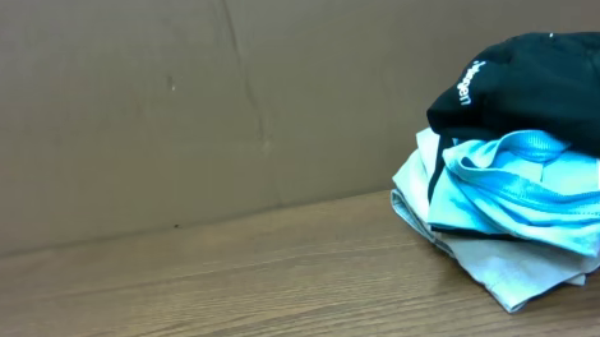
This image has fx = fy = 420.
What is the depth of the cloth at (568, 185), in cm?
33.5
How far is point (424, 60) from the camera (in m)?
0.527
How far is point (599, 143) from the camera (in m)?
0.304
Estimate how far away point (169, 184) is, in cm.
64.7
